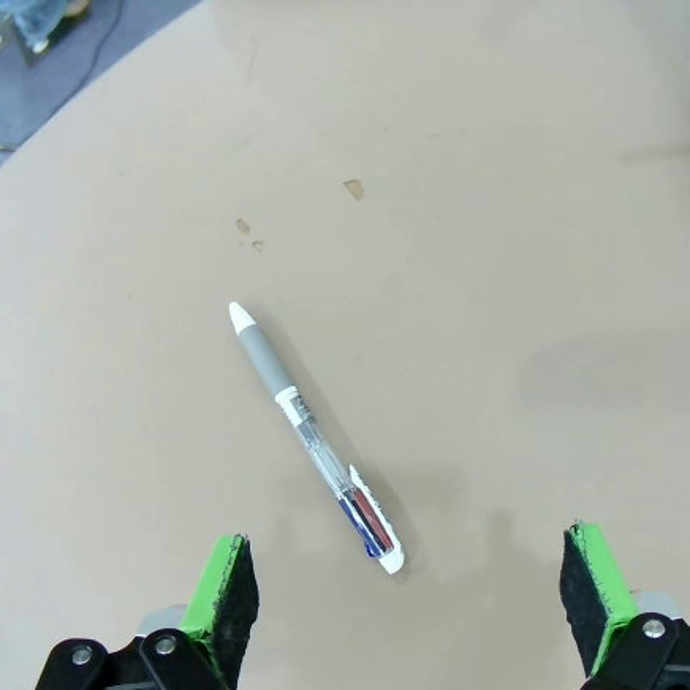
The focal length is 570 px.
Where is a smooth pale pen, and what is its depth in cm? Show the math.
Position in the image: (352, 494)
Opposite edges: (234, 303), (397, 568)
Size in the image = √((397 - 234)² + (568 - 303)²) = 311 px
Physical size ≈ 13.9 cm
Distance from the camera = focal length × physical size / size in the image = 570 × 13.9 / 311 = 25.5 cm
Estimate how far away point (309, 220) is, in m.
0.264
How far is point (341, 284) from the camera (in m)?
0.258
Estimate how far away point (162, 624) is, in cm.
10.6
